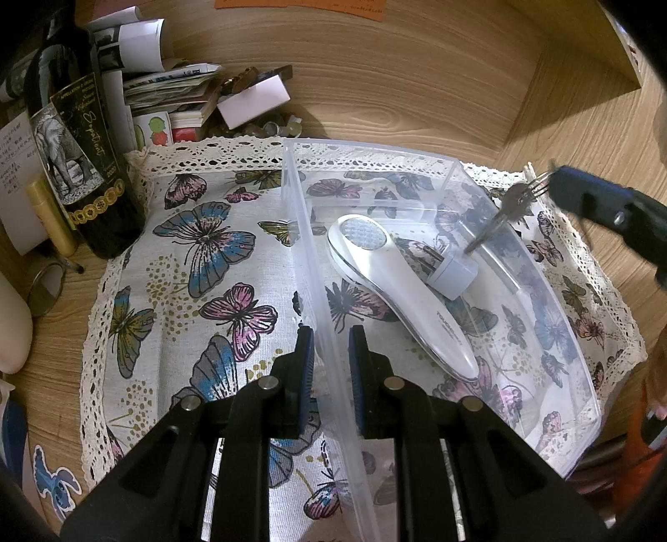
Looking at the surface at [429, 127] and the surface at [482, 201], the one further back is the surface at [429, 127].
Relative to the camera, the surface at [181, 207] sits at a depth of 0.210 metres.
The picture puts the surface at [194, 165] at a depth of 0.208 metres.
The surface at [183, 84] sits 0.146 metres from the camera.
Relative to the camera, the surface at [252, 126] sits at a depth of 0.231 metres.
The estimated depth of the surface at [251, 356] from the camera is 0.142 metres.
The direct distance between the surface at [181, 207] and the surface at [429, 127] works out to 0.376 metres.
